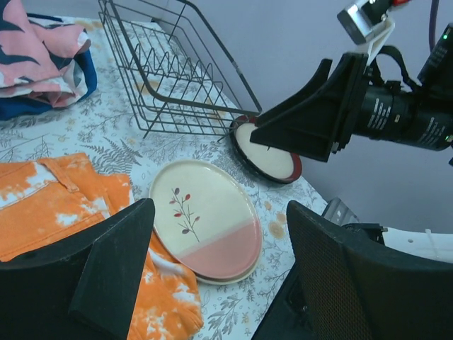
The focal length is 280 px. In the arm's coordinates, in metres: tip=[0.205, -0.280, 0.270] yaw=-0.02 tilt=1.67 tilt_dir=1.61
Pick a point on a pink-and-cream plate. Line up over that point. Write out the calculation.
Pink-and-cream plate: pixel (205, 219)
Where the gripper would land: (97, 330)
Error right in the image ≈ 0.110 m
Error up in the image ≈ 0.172 m
Image right, in the arm's axes = (cos(yaw), sin(yaw)) = (cos(-0.02), sin(-0.02)) = (1.000, -0.020)
Image up, in the arm's axes = (-sin(yaw), cos(yaw)) = (0.020, 1.000)
Move = error right * image right + error up * image up = 0.110 * (1.000, -0.020) + 0.172 * (0.020, 1.000) = (0.113, 0.170) m
Goal = tip + move = (0.205, -0.280) + (0.113, 0.170) = (0.318, -0.110) m
Distance to move = sqrt(0.113^2 + 0.170^2) = 0.204 m
Lined up before the move (within 0.02 m)? 0.204 >= 0.02, so no
